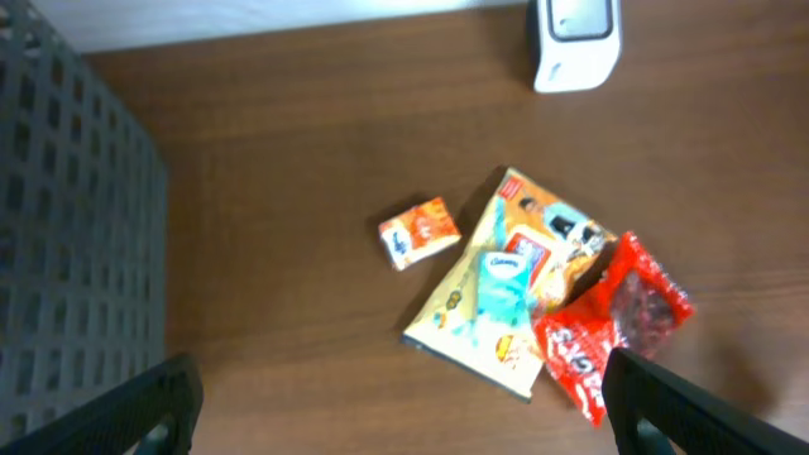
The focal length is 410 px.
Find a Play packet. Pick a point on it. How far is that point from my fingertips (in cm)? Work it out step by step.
Where the fingertips would meet: pixel (401, 373), depth ≈ 9.5 cm
Play packet: pixel (532, 226), depth ≈ 42.9 cm
Forward = object depth − fingertip depth = 42.9 − 9.5 = 33.4 cm
Right of the fingertips ≈ 13.4 cm
Down from the fingertips ≈ -3.5 cm
Total distance = √(forward² + right² + down²) = √(33.4² + 13.4² + (-3.5)²) = 36.2 cm
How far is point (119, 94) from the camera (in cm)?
52.4
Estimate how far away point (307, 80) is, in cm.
52.6
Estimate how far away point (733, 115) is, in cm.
50.2
